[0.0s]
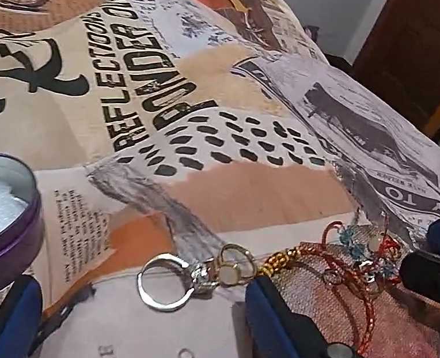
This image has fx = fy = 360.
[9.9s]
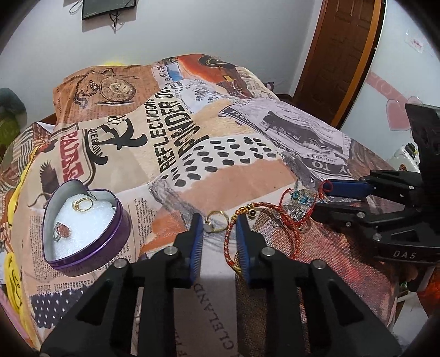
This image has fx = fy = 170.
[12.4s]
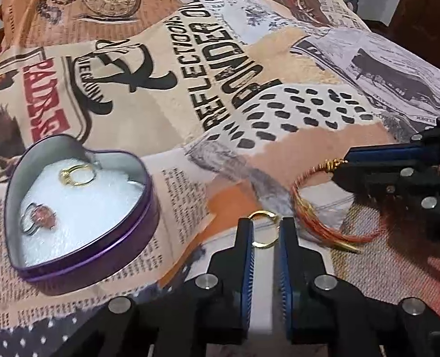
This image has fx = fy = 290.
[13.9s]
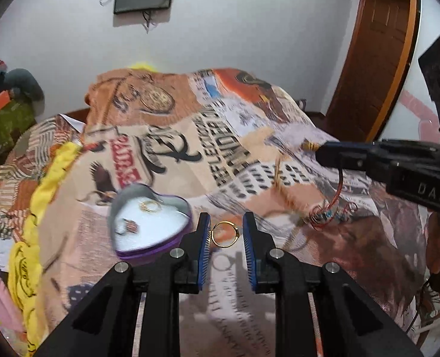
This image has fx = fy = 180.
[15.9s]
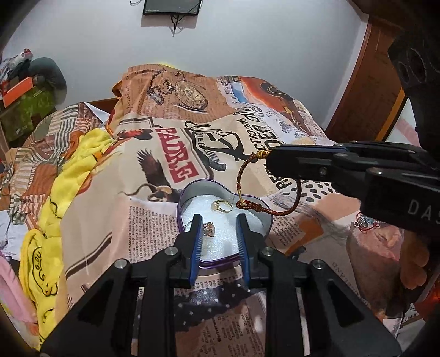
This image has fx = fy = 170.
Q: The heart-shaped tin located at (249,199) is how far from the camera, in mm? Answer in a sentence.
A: Along the camera's viewing axis, the heart-shaped tin located at (249,199) is 188mm out.
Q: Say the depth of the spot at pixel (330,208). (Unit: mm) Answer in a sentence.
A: The z-distance from the camera to the spot at pixel (330,208) is 186mm.
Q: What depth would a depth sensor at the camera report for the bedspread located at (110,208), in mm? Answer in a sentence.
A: The bedspread located at (110,208) lies at roughly 160mm from the camera.
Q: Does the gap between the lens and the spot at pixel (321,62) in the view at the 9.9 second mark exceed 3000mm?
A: no
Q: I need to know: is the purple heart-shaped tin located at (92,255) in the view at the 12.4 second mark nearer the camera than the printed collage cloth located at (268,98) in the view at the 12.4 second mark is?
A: yes
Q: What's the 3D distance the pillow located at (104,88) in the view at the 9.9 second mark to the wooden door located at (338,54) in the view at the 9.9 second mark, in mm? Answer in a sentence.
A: In the real scene, the pillow located at (104,88) in the view at the 9.9 second mark and the wooden door located at (338,54) in the view at the 9.9 second mark are separated by 2033mm, point to point.
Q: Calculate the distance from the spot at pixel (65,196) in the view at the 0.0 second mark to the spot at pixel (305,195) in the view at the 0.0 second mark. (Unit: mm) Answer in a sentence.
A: The spot at pixel (65,196) in the view at the 0.0 second mark and the spot at pixel (305,195) in the view at the 0.0 second mark sit about 133mm from each other.
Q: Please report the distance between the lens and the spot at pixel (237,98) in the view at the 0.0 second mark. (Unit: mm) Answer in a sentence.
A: The spot at pixel (237,98) in the view at the 0.0 second mark is at a depth of 235mm.
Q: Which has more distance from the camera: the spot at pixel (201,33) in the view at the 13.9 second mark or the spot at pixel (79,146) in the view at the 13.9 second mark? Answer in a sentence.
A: Of the spot at pixel (79,146) in the view at the 13.9 second mark and the spot at pixel (201,33) in the view at the 13.9 second mark, the more distant from the viewpoint is the spot at pixel (201,33) in the view at the 13.9 second mark.
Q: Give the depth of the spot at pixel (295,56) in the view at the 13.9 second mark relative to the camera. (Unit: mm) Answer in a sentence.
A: Looking through the camera, the spot at pixel (295,56) in the view at the 13.9 second mark is about 1382mm away.
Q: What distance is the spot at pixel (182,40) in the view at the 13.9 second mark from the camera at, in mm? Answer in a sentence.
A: The spot at pixel (182,40) in the view at the 13.9 second mark appears at a camera distance of 1062mm.
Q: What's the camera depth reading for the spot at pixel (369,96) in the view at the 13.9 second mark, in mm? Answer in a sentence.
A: The z-distance from the camera to the spot at pixel (369,96) in the view at the 13.9 second mark is 1262mm.
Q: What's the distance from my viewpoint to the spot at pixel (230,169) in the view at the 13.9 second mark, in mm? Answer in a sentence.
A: From where the picture was taken, the spot at pixel (230,169) in the view at the 13.9 second mark is about 288mm away.
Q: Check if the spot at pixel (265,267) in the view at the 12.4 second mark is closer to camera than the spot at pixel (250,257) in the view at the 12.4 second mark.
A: no
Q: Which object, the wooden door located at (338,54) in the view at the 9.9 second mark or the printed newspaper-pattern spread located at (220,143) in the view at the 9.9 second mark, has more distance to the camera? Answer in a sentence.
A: Depth comparison of the wooden door located at (338,54) in the view at the 9.9 second mark and the printed newspaper-pattern spread located at (220,143) in the view at the 9.9 second mark: the farther is the wooden door.
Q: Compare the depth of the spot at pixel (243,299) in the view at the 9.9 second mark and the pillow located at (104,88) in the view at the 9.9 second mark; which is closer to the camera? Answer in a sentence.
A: In the comparison between the spot at pixel (243,299) in the view at the 9.9 second mark and the pillow located at (104,88) in the view at the 9.9 second mark, the closer to the camera is the spot at pixel (243,299) in the view at the 9.9 second mark.
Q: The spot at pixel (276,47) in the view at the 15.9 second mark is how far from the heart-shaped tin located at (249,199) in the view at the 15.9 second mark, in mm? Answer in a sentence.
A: As the crow flies, the heart-shaped tin located at (249,199) in the view at the 15.9 second mark to the spot at pixel (276,47) in the view at the 15.9 second mark is 1601mm.
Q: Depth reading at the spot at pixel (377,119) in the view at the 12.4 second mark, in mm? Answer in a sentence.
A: Relative to the camera, the spot at pixel (377,119) in the view at the 12.4 second mark sits at a depth of 193mm.
